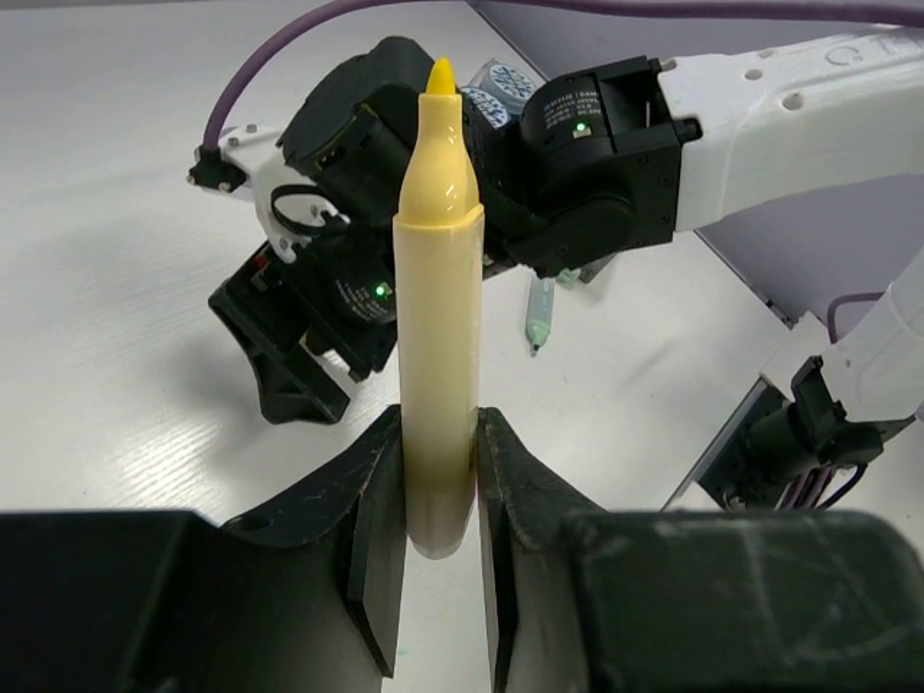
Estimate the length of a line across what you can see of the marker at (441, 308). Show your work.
Actual span ≈ 1.5 cm
Opposite edges: (397, 308), (480, 308)
Span in the image = 480 - 397 = 83 px
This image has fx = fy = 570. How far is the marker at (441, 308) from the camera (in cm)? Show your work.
Depth = focal length × actual span / span in the image = 570 × 1.5 / 83 = 10.3 cm
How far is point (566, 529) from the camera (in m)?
0.035
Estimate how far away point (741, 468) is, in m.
0.553
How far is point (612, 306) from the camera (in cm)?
61.1
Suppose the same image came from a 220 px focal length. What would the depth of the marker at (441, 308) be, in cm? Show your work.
Depth = focal length × actual span / span in the image = 220 × 1.5 / 83 = 4.0 cm
